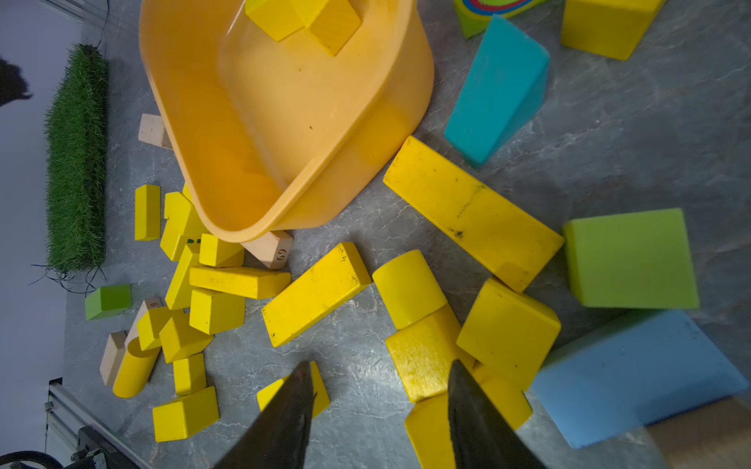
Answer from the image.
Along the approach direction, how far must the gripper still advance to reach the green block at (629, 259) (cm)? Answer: 1.4 cm
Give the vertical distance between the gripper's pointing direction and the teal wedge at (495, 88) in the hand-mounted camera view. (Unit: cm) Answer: 8.7 cm up
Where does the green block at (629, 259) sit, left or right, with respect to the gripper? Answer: right
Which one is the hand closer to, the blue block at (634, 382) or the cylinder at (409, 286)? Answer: the cylinder
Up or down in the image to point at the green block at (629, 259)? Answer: up
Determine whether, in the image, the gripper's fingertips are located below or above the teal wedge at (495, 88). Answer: below
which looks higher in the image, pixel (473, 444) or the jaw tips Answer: the jaw tips
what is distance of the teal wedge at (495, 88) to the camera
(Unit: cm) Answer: 11.6 cm
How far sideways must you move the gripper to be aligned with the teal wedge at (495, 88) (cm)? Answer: 5.1 cm to the right
